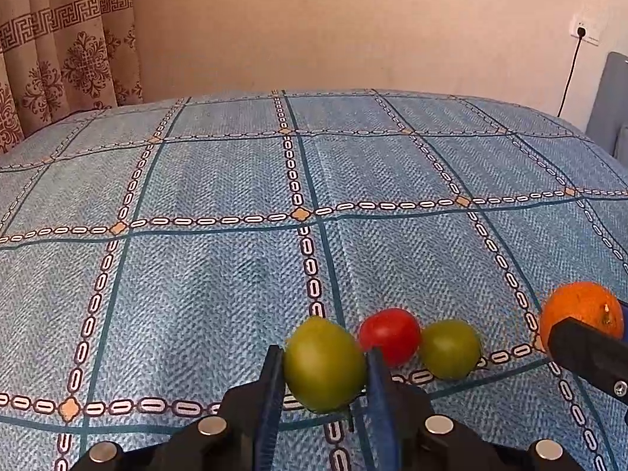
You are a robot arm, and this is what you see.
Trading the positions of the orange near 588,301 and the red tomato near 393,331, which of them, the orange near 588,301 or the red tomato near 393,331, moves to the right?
The red tomato
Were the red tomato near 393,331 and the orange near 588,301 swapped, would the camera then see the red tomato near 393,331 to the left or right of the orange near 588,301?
Right
